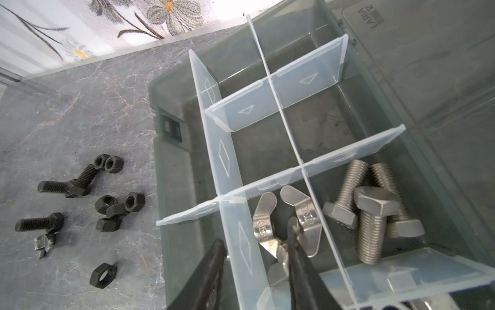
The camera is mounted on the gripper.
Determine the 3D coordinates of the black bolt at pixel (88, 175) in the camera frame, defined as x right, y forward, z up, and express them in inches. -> (-9.5, 10.0, -1.4)
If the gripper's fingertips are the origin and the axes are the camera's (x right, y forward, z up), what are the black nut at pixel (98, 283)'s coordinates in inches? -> (-6.8, 3.9, -3.5)
